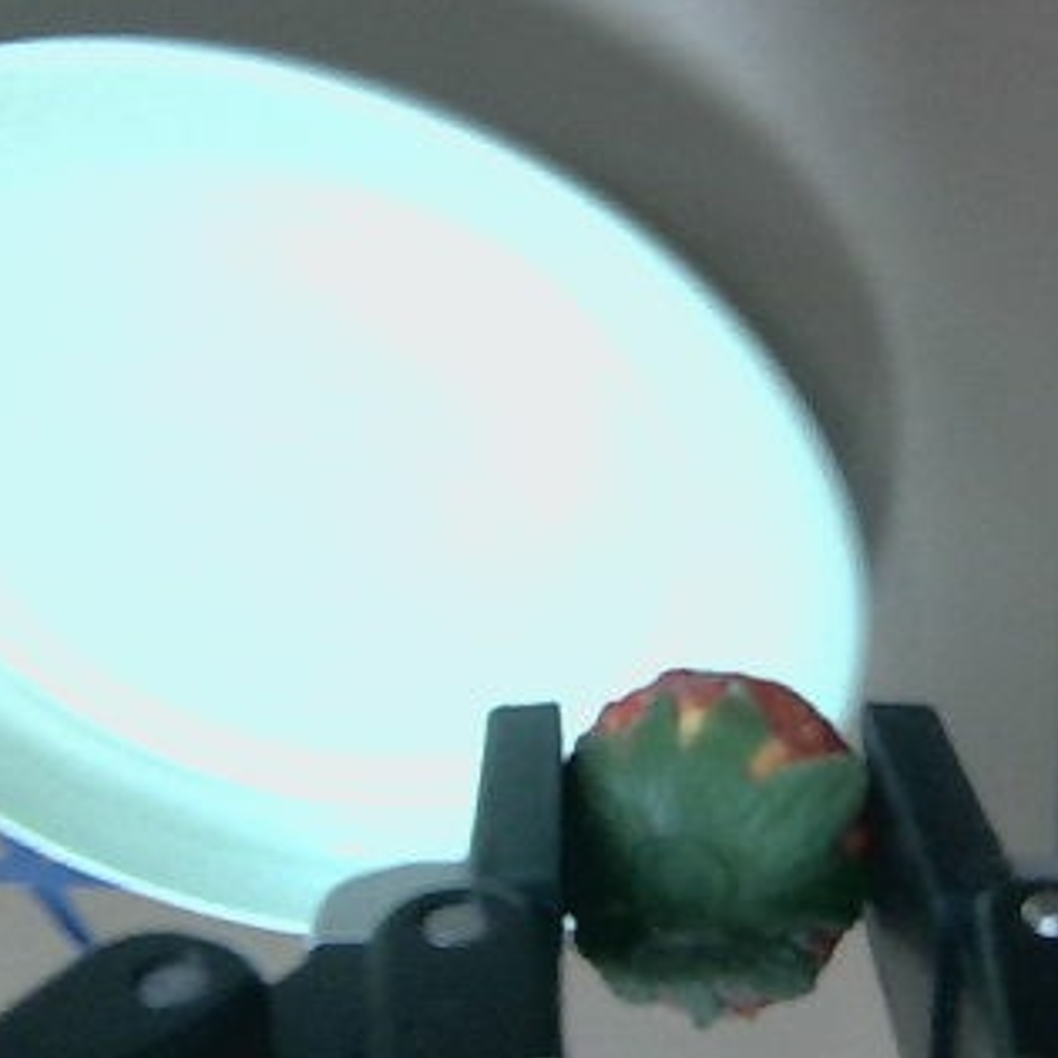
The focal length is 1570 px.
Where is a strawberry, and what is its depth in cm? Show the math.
Position in the image: (717, 804)
Edges: (718, 673), (718, 1016)
Size in pixels = 1016 - 673 = 343 px
Actual size ~ 3.0 cm
Distance from the camera = focal length * actual size / size in pixels = 1570 * 3.0 / 343 = 13.7 cm
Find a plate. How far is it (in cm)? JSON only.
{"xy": [169, 424], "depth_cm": 26.6}
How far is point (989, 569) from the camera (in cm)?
26.9
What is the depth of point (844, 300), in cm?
23.8
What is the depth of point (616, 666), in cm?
28.5
